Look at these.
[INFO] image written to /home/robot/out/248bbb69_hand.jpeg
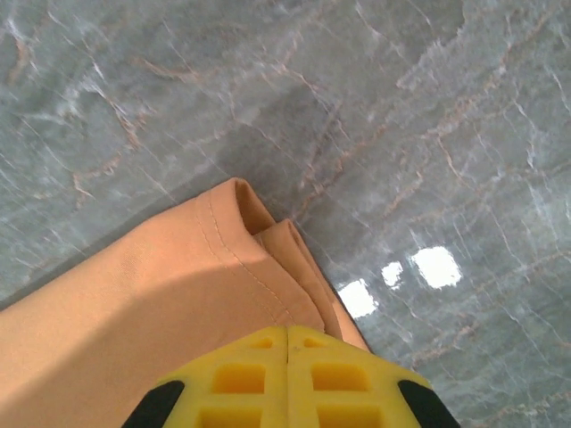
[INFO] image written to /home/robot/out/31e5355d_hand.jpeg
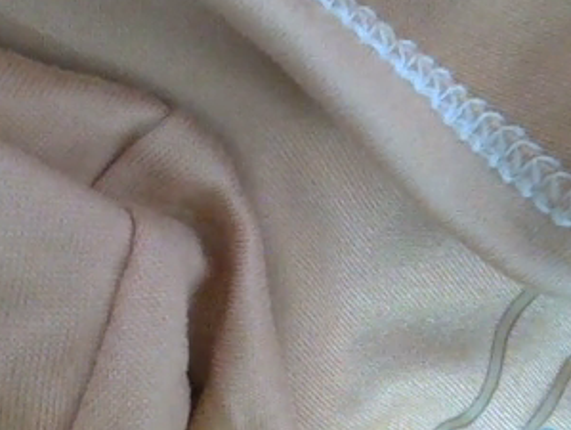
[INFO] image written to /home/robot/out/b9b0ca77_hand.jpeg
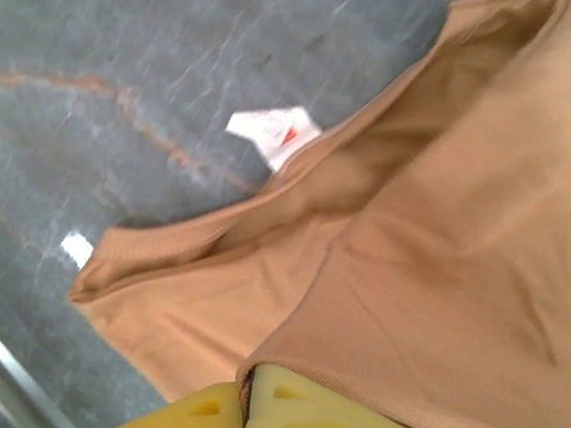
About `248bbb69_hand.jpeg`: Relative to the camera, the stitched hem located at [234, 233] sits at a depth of 4.7 inches.
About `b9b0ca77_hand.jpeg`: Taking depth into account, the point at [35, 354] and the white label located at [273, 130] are 6.0 inches apart.
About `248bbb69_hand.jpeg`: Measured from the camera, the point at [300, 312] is 4.9 inches away.
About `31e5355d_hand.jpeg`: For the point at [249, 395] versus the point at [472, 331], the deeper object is the point at [472, 331].
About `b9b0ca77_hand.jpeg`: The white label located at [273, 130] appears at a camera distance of 8.7 inches.
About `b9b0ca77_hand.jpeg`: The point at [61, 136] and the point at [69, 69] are 1.2 inches apart.
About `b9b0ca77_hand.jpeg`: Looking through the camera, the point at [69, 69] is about 8.5 inches away.
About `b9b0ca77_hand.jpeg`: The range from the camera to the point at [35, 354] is 8.9 inches.
